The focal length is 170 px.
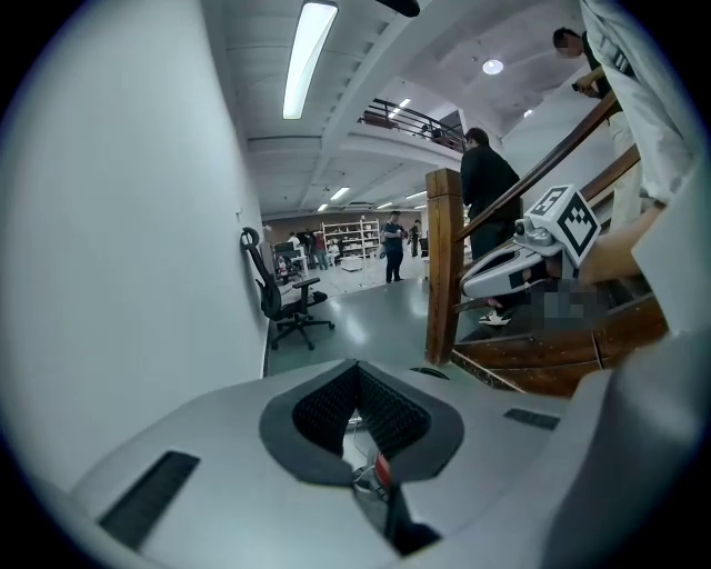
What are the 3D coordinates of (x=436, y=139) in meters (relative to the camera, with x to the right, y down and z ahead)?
(1.994, -3.494, 3.137)

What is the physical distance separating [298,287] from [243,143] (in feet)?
6.34

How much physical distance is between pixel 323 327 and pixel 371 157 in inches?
114.34

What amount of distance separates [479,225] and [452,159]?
12.300ft

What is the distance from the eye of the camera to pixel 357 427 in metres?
0.70

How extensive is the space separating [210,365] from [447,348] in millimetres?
1320

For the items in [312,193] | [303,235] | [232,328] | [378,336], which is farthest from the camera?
[303,235]

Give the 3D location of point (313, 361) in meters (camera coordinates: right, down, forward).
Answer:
(-0.348, 0.683, 1.314)

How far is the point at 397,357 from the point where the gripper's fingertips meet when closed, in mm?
1351

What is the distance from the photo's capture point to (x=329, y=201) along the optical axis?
4794 mm

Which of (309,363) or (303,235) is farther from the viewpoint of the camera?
(303,235)

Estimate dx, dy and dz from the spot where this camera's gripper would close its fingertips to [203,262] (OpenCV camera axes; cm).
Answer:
(-67.9, -13.5, 48.2)

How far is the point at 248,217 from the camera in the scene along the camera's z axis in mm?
1712

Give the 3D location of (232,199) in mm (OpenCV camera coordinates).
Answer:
(-1000, -671, 1110)

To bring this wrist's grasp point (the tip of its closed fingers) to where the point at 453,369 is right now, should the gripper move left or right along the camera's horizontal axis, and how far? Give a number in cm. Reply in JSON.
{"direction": "right", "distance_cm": 70.7}

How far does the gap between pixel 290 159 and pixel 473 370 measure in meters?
4.00

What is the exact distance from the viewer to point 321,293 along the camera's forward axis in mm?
1577

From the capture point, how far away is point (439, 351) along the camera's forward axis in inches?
40.89

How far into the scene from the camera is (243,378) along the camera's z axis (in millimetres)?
738

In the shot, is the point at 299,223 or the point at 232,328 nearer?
the point at 232,328

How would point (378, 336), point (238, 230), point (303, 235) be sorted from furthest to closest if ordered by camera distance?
point (303, 235), point (378, 336), point (238, 230)

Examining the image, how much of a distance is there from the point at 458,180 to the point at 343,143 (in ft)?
7.14

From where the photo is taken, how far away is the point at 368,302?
96.55 inches

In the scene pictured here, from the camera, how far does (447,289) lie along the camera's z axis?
2.962 ft

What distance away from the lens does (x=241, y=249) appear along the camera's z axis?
4.162ft

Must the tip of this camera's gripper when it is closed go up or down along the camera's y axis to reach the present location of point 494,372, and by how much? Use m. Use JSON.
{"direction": "down", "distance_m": 0.518}

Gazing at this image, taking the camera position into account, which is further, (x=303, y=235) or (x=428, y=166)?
(x=303, y=235)
